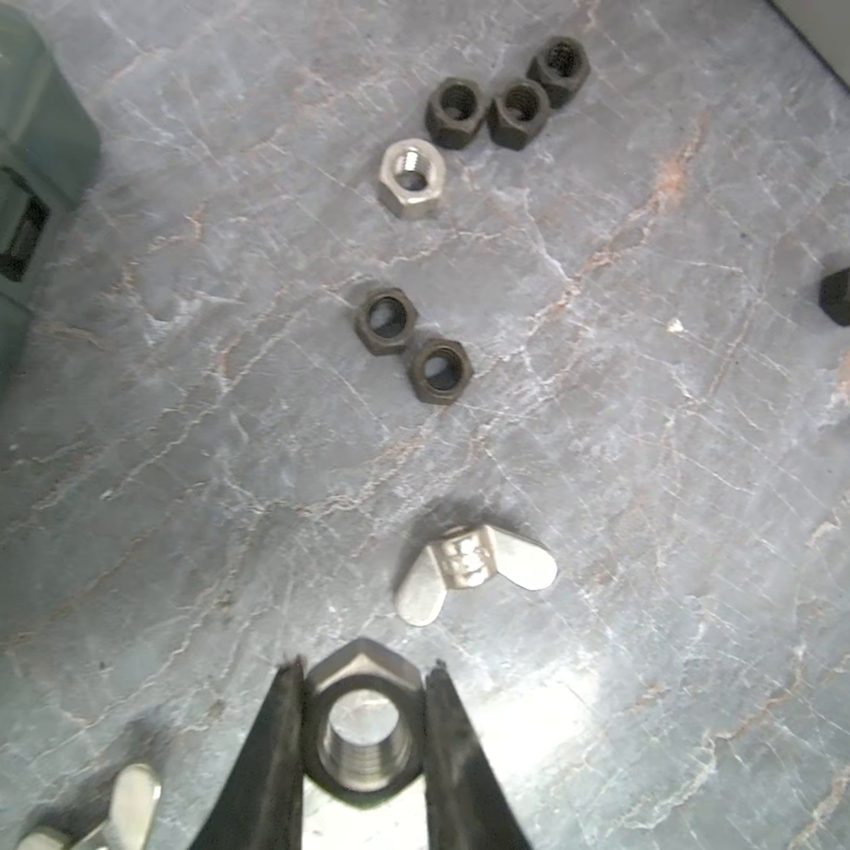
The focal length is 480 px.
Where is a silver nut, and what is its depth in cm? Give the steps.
Pixel: (412, 175)
Edge pixels: (379, 170), (443, 187)
Size in the image = sqrt((443 - 379)^2 + (187 - 170)^2) = 66 px
True size: about 2.5 cm
Depth = focal length * true size / size in the image = 480 * 2.5 / 66 = 18.2 cm
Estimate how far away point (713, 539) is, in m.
0.179
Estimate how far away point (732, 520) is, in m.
0.180
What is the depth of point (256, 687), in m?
0.164
